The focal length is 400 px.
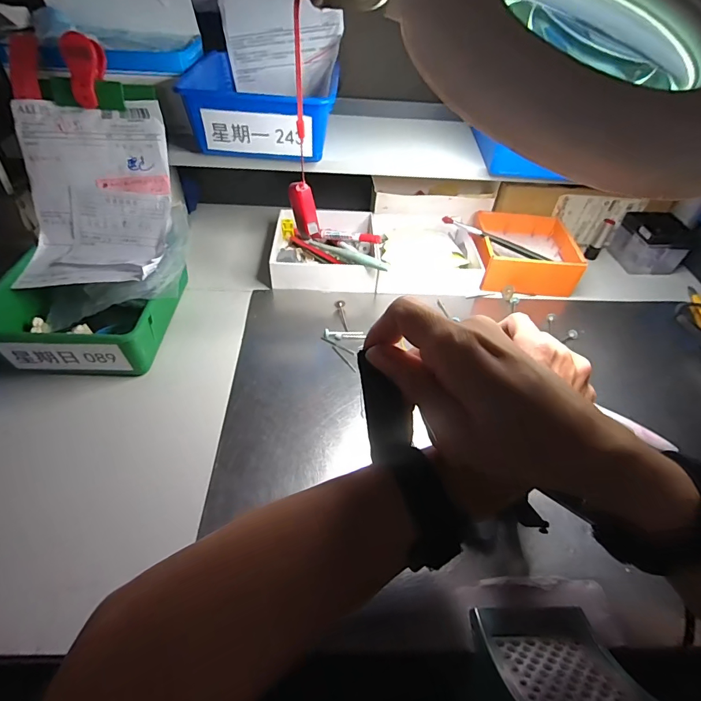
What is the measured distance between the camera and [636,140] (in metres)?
0.199

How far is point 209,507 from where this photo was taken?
1.047 ft

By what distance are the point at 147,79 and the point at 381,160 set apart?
0.265 metres

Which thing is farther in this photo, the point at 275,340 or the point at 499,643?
the point at 275,340

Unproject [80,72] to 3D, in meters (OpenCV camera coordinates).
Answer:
(-0.259, -0.267, 0.386)

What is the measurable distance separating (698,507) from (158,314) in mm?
420

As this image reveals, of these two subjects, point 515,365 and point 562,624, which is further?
point 562,624

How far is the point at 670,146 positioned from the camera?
201mm

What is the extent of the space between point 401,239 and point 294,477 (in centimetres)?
37.9

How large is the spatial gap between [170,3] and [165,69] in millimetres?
97

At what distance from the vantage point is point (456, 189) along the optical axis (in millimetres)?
618

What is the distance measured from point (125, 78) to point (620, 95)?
1.475 ft

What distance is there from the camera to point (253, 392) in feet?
1.303

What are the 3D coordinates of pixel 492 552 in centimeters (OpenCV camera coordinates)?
(10.9, 15.5, 30.8)

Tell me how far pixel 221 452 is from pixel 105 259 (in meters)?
0.246

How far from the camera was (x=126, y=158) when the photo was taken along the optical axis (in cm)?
42.1

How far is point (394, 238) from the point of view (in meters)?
0.579

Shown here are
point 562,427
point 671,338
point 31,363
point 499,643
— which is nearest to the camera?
point 562,427

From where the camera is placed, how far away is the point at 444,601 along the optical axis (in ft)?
0.926

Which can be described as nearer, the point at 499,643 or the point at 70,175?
the point at 499,643

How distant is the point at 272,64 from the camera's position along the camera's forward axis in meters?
0.503

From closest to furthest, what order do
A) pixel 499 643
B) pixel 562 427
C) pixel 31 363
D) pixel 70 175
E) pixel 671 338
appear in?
1. pixel 562 427
2. pixel 499 643
3. pixel 31 363
4. pixel 70 175
5. pixel 671 338

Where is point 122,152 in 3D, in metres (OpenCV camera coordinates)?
(-0.238, -0.206, 0.420)
